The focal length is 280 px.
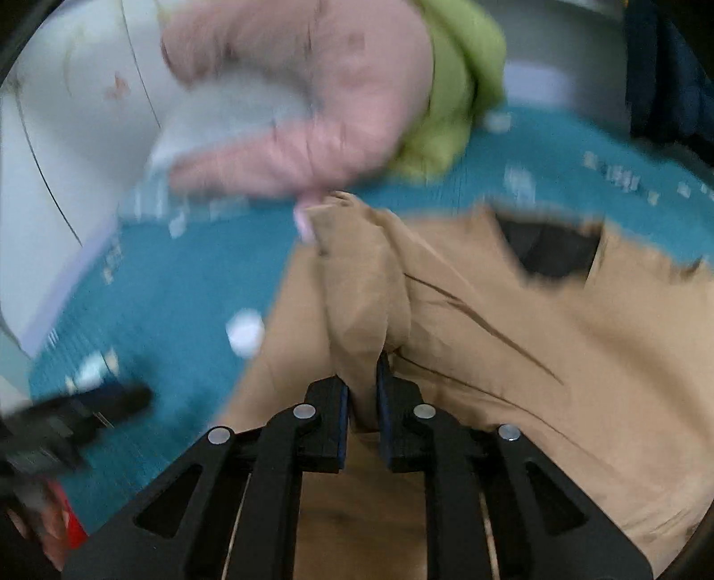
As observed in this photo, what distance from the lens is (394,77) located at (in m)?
0.25

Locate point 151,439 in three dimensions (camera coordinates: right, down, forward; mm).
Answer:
(-198, 142, 180)

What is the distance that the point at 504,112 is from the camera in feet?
1.77

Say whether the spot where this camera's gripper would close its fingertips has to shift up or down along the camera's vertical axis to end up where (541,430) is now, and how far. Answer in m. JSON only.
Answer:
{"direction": "down", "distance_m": 0.031}

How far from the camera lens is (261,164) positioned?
34.0 centimetres

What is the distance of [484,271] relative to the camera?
179 millimetres

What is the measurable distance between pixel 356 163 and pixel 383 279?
0.23 m

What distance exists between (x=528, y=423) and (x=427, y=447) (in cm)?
7.9

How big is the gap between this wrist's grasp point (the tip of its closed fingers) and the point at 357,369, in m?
0.04

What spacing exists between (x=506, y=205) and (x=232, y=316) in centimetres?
33.7

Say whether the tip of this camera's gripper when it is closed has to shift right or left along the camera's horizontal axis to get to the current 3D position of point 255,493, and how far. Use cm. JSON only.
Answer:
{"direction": "left", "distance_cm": 2.3}

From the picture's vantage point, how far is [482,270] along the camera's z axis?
18.0 cm

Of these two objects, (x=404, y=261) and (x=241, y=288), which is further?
(x=241, y=288)

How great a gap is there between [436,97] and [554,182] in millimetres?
211

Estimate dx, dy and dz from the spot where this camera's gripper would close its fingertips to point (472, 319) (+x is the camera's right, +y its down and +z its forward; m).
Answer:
(0.066, -0.021, 0.021)

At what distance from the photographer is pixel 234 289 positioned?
28.7cm

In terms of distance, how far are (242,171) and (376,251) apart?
329 mm

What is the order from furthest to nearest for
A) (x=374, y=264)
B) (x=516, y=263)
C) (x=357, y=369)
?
(x=516, y=263) → (x=374, y=264) → (x=357, y=369)

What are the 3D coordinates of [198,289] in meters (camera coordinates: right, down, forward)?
(-0.198, -0.002, 0.304)

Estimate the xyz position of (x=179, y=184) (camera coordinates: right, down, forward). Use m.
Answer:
(-0.323, -0.194, 0.398)

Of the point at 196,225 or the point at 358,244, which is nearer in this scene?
the point at 358,244

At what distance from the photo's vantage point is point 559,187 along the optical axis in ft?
0.97

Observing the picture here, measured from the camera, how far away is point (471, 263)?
0.19 m

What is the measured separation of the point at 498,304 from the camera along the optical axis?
15.6 centimetres

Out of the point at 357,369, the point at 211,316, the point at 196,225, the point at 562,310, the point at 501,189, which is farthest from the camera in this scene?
the point at 196,225

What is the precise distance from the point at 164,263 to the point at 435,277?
42.0 centimetres
